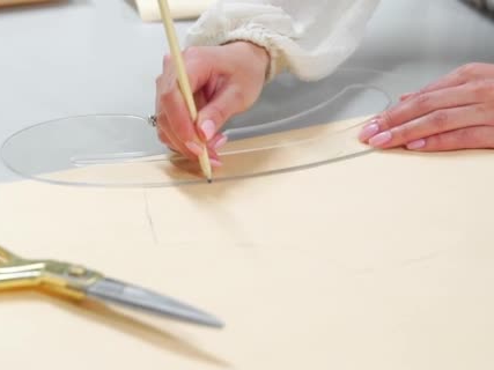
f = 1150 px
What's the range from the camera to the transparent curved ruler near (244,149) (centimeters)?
84.0 centimeters
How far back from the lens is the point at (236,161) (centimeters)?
82.2 centimeters
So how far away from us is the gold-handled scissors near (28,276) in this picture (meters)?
0.670 meters
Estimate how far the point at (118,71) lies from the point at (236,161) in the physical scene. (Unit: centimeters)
22.5 centimeters
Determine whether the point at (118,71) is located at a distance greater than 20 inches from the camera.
Yes
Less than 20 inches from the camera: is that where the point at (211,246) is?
No
